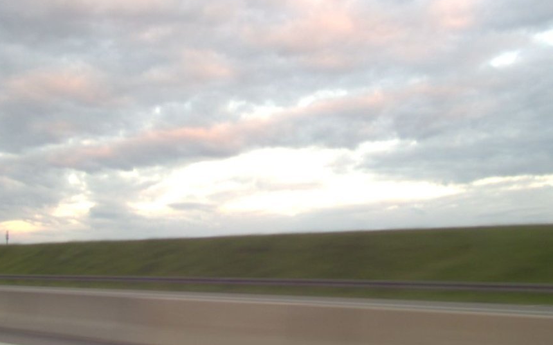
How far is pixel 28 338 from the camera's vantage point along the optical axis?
36.6ft

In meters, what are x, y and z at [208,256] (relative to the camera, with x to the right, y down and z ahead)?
(-4.37, 5.18, 40.24)

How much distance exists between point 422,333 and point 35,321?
7.73m

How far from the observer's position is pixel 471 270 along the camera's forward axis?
30.0 meters

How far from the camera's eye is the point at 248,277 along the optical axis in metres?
36.2

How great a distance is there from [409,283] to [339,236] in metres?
10.5

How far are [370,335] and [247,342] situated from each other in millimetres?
1872

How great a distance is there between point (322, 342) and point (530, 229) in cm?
2567

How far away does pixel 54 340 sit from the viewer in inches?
428

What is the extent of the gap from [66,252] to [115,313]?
1625 inches

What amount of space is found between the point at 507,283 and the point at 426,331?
18.3 m

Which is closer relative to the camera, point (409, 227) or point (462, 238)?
point (462, 238)

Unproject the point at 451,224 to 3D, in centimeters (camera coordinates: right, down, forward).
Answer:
(870, 261, 3378)

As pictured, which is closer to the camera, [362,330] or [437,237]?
[362,330]

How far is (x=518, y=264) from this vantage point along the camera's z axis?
29129mm

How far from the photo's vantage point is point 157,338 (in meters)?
9.93

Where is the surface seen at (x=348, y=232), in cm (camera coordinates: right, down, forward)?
(399, 335, 3723)

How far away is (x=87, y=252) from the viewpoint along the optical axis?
1883 inches

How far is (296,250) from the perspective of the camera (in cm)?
3716

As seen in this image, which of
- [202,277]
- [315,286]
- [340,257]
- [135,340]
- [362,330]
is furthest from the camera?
[202,277]

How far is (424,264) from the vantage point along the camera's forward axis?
104 feet

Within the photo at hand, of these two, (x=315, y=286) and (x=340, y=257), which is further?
(x=340, y=257)

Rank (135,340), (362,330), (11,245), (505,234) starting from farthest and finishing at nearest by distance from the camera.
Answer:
(11,245) > (505,234) > (135,340) > (362,330)
